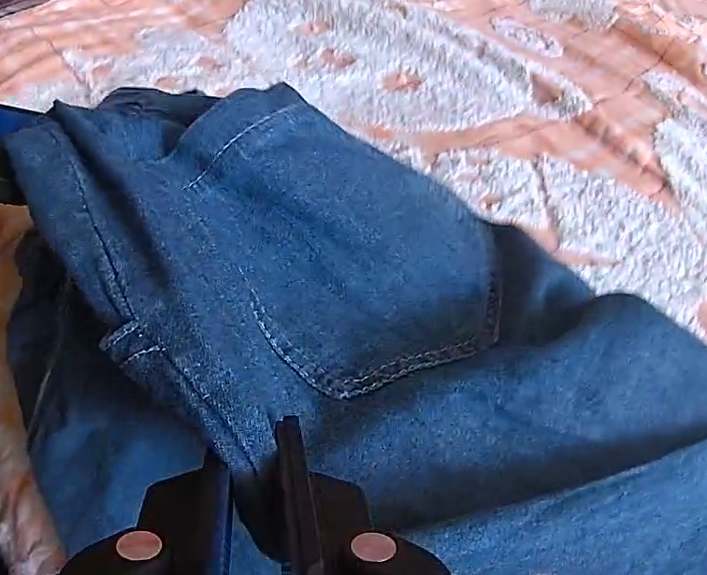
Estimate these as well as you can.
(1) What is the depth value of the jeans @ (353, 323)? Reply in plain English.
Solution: Approximately 15.8 centimetres.
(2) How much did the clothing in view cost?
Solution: The photo doesn't show what the clothing cost, so I can't tell.
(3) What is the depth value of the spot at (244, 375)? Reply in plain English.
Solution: 12.2 centimetres or so.
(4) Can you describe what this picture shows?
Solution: A black two-fingered gripper is at a crumpled pair of blue denim jeans lying on an orange-and-white patterned cloth.
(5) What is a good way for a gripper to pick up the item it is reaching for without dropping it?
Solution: Pinch a thick fold of fabric firmly
